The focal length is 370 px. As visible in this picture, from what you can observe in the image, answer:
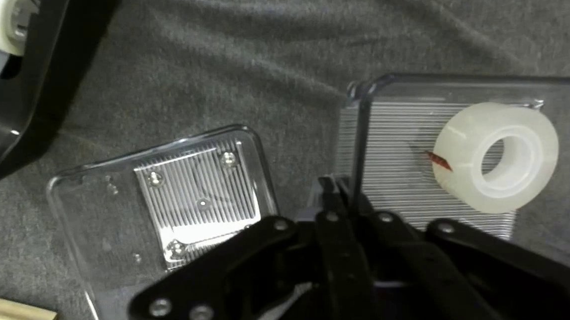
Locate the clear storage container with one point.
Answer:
[394,151]

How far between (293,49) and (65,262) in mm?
221

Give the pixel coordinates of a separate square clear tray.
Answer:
(200, 195)

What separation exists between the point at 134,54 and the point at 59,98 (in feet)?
0.18

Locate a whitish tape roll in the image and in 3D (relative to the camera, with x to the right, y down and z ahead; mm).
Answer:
(496, 156), at (118, -2, 208)

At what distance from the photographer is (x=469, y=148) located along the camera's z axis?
192 millimetres

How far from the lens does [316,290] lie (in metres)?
0.10

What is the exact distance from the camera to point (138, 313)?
80 mm

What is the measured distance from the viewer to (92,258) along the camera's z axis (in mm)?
259

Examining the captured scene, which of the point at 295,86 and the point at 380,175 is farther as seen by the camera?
the point at 295,86

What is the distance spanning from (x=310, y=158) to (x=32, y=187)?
19.4cm

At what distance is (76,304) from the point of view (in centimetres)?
26.4

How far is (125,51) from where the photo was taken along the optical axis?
0.780 feet

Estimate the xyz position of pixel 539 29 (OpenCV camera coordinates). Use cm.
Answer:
(17.0, -8.7, 25.0)

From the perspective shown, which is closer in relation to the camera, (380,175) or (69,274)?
(380,175)

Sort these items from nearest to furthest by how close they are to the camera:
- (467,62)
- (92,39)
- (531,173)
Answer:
(531,173), (92,39), (467,62)

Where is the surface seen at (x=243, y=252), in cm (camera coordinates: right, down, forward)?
(-1.2, 2.6, 10.4)

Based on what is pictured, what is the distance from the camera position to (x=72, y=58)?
0.21 metres

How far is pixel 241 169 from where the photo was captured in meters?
0.26
